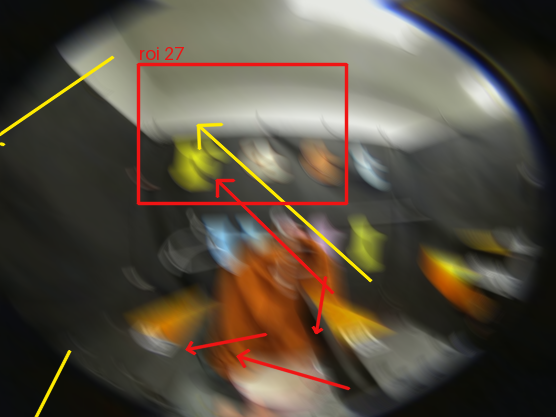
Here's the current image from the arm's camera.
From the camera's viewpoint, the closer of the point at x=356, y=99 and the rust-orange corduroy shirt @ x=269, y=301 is the rust-orange corduroy shirt @ x=269, y=301.
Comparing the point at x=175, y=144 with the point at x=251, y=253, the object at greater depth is the point at x=175, y=144.
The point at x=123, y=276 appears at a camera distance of 0.724 meters.
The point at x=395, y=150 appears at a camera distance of 1.155 meters.
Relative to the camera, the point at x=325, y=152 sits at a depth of 1.171 meters.
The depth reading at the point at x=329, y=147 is 1.173 meters.
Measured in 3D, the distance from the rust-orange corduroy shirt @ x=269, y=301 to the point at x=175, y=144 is 1.283 meters.
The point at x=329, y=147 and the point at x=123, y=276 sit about 1.614 meters from each other.
